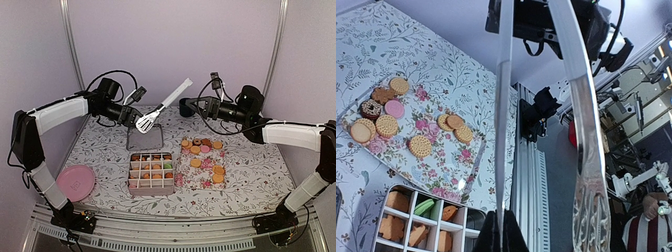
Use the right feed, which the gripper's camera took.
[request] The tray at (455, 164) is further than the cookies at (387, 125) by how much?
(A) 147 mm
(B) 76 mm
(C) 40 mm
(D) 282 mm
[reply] (B) 76 mm
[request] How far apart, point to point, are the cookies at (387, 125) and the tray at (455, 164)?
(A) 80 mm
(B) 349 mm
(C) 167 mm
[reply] (C) 167 mm
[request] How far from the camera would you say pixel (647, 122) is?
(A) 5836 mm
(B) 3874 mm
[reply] (B) 3874 mm
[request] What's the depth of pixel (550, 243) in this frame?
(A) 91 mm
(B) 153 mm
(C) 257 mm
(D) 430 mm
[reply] (D) 430 mm
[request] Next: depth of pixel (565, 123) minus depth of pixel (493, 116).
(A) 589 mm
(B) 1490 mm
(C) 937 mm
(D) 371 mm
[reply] (D) 371 mm
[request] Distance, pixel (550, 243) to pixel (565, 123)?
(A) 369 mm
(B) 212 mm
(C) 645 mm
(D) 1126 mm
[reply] (C) 645 mm
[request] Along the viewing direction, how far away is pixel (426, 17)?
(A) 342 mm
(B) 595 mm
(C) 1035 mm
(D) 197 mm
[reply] (B) 595 mm
